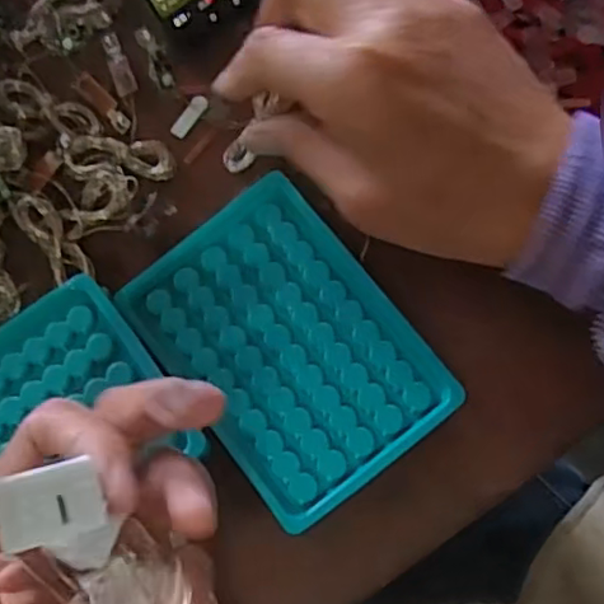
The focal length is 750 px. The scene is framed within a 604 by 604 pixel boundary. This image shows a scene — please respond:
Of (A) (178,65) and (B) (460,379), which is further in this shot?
(A) (178,65)

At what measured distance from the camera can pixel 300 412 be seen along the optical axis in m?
0.326

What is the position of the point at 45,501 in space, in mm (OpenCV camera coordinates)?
(-66, 51, 188)

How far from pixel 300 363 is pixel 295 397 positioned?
1.5cm

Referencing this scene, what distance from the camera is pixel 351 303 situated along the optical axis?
13.19 inches

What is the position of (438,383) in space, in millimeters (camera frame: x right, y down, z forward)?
(58, 35, 323)

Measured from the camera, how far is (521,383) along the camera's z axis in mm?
324

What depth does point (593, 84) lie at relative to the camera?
0.357m

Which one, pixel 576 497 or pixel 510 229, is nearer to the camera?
pixel 510 229

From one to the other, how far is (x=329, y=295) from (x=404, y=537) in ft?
0.360

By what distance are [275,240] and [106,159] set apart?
9.4cm

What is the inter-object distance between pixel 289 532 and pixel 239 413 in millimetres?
55

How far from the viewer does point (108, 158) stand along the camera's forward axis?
0.362 metres

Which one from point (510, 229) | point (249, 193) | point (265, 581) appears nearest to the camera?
point (510, 229)

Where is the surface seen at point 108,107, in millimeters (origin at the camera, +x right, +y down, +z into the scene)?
(-95, -95, 375)

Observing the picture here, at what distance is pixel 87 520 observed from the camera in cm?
19.4

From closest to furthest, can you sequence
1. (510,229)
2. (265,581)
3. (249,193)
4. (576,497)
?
(510,229), (265,581), (249,193), (576,497)

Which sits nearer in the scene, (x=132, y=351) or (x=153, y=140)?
(x=132, y=351)

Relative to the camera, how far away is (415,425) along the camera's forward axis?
32.1 centimetres

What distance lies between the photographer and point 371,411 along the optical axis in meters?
0.325

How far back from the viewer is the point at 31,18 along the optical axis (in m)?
0.386

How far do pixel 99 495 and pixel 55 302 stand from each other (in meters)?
0.153

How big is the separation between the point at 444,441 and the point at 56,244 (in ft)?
0.651
